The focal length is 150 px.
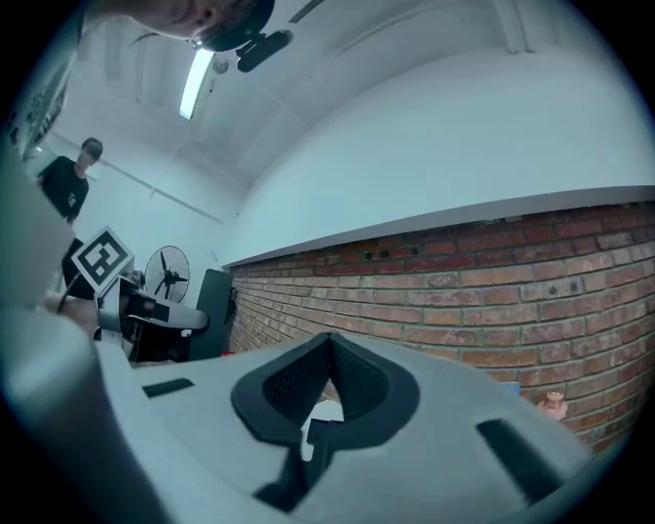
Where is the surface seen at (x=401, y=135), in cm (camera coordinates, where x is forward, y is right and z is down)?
(56.6, 34.4, -57.4)

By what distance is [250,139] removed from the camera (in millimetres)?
1838

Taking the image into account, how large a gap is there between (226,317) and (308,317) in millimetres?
1187

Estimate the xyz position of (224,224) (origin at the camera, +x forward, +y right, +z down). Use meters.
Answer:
(2.365, -1.787, -0.596)

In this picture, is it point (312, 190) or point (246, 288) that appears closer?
point (312, 190)

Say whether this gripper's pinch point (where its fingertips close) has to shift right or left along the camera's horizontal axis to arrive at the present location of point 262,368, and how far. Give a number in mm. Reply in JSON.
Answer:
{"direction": "left", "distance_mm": 25}

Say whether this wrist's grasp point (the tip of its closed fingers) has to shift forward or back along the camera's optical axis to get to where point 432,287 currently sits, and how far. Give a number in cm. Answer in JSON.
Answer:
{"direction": "forward", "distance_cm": 33.6}

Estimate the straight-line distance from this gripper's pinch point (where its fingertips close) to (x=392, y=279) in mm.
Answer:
504

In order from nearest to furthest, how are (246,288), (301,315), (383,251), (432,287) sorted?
(432,287), (383,251), (301,315), (246,288)

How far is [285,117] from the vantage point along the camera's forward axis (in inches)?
58.40

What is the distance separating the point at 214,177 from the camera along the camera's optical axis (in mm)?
2284

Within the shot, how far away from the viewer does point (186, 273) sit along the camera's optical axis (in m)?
1.472

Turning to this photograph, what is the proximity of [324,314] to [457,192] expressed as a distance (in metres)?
0.688

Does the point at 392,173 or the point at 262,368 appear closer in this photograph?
the point at 262,368

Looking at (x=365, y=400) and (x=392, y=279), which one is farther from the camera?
(x=392, y=279)

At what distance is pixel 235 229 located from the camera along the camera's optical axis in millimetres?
2197

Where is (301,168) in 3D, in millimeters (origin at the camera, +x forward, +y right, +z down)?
(1205, -225, -777)

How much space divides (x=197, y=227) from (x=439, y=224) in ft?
9.733

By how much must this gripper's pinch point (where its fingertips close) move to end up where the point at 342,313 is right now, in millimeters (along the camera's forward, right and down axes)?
(529, 69, 180)

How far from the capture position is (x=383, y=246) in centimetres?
61.9

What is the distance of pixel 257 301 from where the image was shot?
3.903 ft

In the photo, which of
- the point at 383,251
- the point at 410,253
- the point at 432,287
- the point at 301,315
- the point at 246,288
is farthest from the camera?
the point at 246,288

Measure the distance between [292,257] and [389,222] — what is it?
733 mm

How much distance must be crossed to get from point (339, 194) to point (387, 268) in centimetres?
40.9

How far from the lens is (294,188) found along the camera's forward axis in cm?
113.0

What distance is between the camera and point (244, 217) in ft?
6.894

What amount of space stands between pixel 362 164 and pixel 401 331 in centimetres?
73.7
